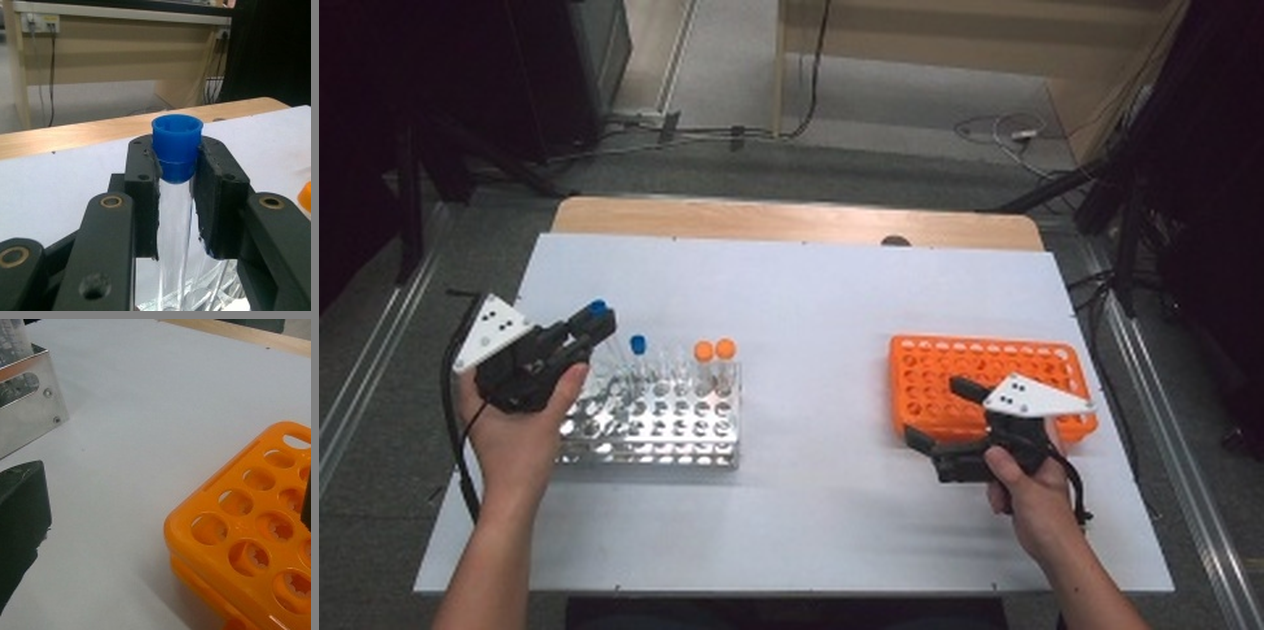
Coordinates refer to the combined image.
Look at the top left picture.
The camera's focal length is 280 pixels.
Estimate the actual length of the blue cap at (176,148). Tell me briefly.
The object referred to as the blue cap at (176,148) is roughly 0.025 metres long.
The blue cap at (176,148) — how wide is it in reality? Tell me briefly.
In reality, the blue cap at (176,148) is 0.016 metres wide.
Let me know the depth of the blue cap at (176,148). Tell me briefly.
Looking through the camera, the blue cap at (176,148) is about 0.095 metres away.
